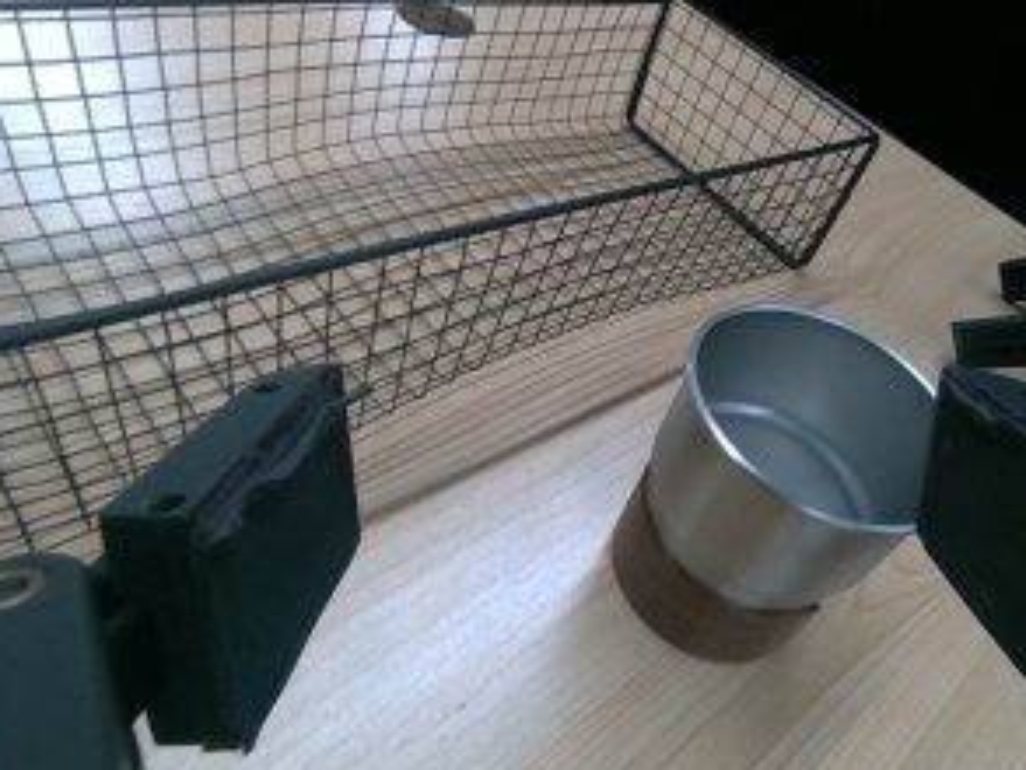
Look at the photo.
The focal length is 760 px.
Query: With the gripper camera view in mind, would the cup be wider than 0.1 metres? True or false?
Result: False
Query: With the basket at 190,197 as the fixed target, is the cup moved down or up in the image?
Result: Up
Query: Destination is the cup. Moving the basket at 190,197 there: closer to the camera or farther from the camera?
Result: Closer
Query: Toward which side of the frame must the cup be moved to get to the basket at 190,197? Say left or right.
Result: Left
